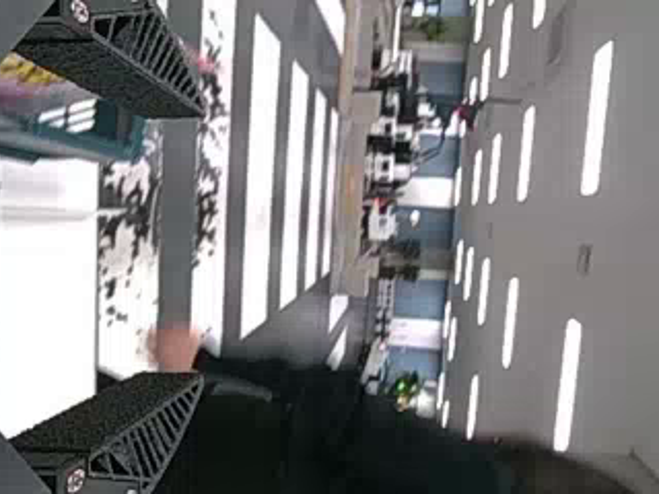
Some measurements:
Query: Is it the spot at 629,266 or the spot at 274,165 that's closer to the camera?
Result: the spot at 629,266
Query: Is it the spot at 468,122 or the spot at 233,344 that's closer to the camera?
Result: the spot at 233,344
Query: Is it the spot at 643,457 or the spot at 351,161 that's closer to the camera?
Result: the spot at 643,457
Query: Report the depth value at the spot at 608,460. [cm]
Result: roughly 263 centimeters
